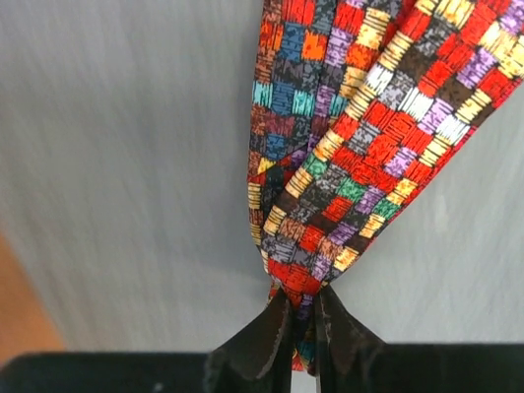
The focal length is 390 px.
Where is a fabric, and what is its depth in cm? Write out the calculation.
Position in the image: (372, 89)
Opposite edges: (259, 43), (432, 177)
Span in the image = √((432 − 259)² + (177 − 43)²) = 219 px
True span ≈ 5.7 cm
Distance = focal length × true span ÷ span in the image = 390 × 5.7 ÷ 219 = 10.2 cm
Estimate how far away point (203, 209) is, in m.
0.135
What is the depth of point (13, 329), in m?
0.157
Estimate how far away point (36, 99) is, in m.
0.116
